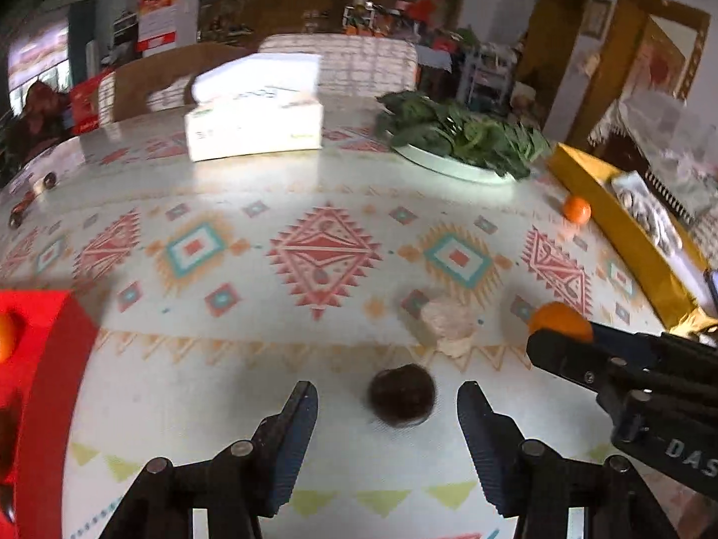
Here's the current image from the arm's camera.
Size comparison in the real world: which is bigger, the dark brown wrinkled fruit located at (401, 395) or the white tissue box located at (245, 124)?
Answer:
The white tissue box.
Is the dark brown wrinkled fruit located at (401, 395) on the right-hand or left-hand side of the white tissue box located at (245, 124) in this picture?
Answer:
Right.
When the dark brown wrinkled fruit located at (401, 395) is moved to the white tissue box located at (245, 124), is the motion up or down in the image?
Answer:
Up.
Would getting the dark brown wrinkled fruit located at (401, 395) to the white tissue box located at (245, 124) involve moving it closer to the camera or farther from the camera?
Answer:
Farther.
